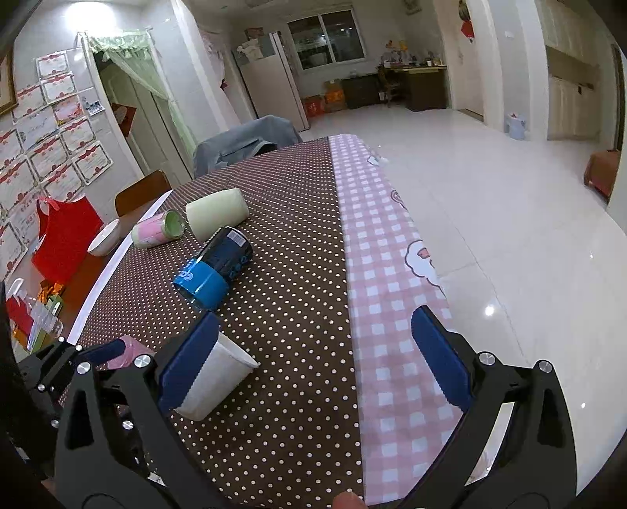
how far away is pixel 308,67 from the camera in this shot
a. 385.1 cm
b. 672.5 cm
a

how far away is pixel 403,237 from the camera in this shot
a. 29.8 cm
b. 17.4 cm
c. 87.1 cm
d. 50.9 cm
a

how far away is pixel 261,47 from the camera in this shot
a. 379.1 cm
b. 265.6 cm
b

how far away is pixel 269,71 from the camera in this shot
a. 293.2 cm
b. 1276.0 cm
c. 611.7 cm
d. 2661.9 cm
a

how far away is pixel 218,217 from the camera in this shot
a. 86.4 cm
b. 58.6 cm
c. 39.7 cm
c

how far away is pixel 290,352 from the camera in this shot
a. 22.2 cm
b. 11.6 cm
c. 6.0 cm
a

